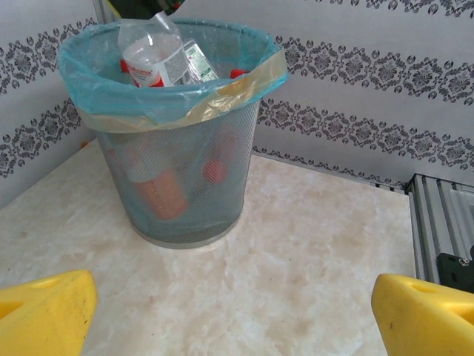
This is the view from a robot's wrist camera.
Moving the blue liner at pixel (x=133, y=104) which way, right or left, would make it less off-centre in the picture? right
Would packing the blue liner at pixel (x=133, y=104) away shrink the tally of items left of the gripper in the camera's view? yes
